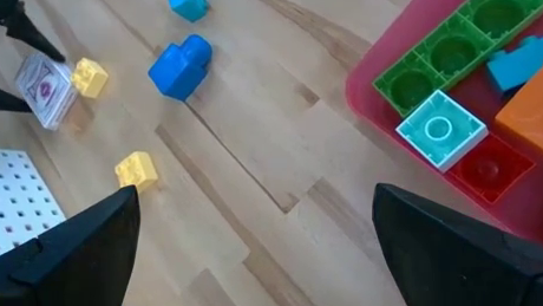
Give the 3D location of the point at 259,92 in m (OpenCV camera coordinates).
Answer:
(-0.011, -0.053, 0.334)

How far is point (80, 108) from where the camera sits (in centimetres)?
42.8

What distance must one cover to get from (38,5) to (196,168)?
352 millimetres

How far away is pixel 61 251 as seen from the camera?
0.065m

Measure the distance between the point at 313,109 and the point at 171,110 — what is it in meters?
0.145

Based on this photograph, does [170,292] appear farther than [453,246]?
Yes

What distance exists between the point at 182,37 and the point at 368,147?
0.694ft

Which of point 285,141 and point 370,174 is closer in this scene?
point 370,174

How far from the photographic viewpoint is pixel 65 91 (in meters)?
0.420

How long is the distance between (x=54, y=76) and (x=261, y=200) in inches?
11.78

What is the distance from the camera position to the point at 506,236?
0.079 meters

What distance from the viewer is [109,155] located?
1.318 ft

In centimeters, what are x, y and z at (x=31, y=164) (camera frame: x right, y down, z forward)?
(-30.0, 1.5, 44.8)

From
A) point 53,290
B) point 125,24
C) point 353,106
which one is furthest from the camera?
point 125,24

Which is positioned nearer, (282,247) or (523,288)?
(523,288)

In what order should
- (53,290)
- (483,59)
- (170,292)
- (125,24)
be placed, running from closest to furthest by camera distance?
(53,290) < (483,59) < (170,292) < (125,24)

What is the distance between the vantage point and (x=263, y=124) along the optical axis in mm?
329

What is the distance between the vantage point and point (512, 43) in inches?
9.85

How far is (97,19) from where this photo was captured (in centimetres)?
43.0

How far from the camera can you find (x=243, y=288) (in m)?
0.323

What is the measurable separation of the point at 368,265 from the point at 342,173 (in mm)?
68

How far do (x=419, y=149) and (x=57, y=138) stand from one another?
0.405 meters

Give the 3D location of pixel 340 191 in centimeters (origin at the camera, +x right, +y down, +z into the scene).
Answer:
(5.1, 2.9, 29.8)
